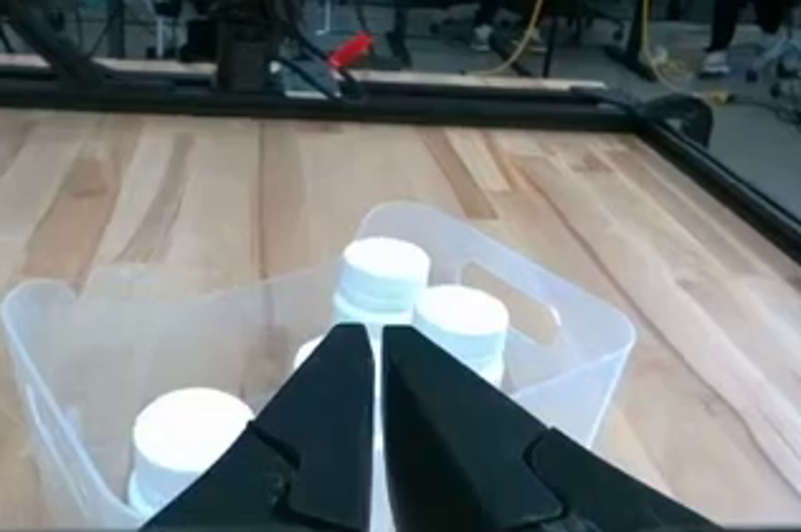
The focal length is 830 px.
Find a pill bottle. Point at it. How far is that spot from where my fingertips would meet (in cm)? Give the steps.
Where the fingertips would meet: pixel (396, 372), depth ≈ 10.9 cm
Pill bottle: pixel (462, 320), depth ≈ 30.0 cm
Forward = object depth - fingertip depth = 30.0 - 10.9 = 19.1 cm
Right of the fingertips ≈ 4.3 cm
Down from the fingertips ≈ 1.4 cm
Total distance = √(forward² + right² + down²) = √(19.1² + 4.3² + 1.4²) = 19.6 cm
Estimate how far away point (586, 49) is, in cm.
447.4
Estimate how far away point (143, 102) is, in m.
0.745
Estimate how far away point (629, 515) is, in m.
0.061
